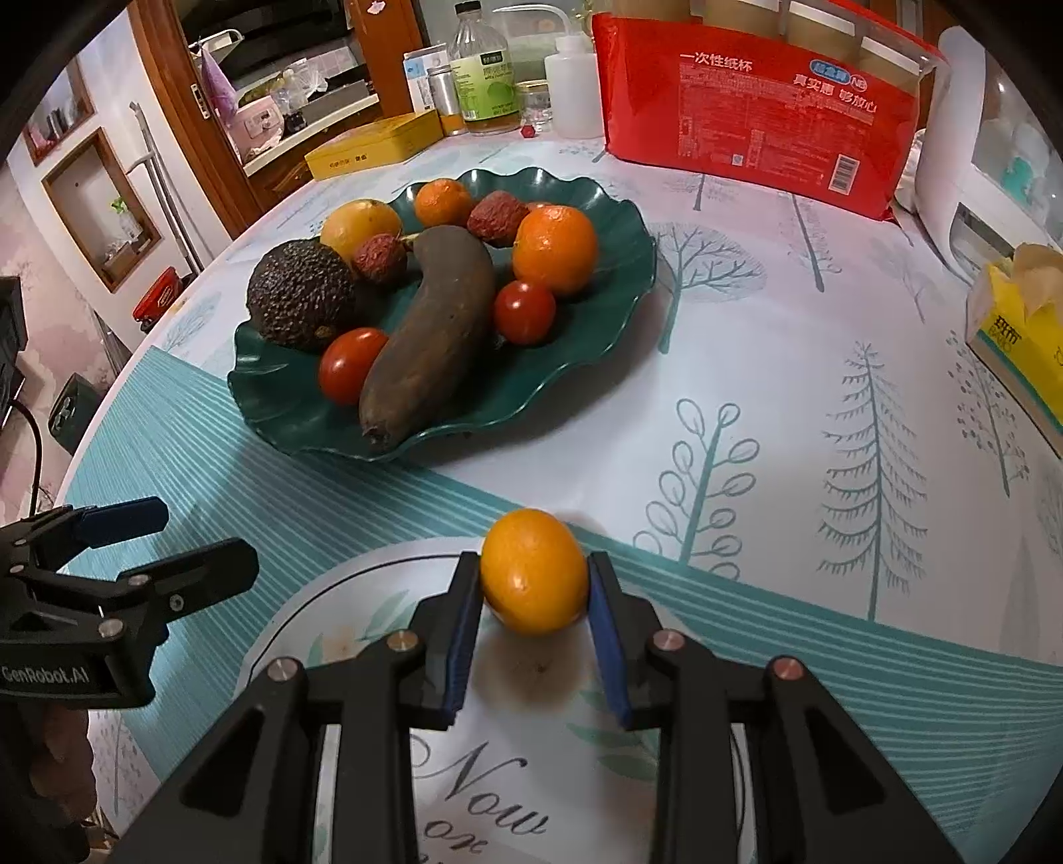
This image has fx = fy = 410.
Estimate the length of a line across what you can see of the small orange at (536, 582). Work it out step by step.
Actual size ≈ 3.7 cm
Edges: (517, 509), (550, 634)
Size in the image = √((550 − 517)² + (634 − 509)²) = 129 px
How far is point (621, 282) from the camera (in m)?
0.166
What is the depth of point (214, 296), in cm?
29.3
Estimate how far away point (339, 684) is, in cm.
6.6
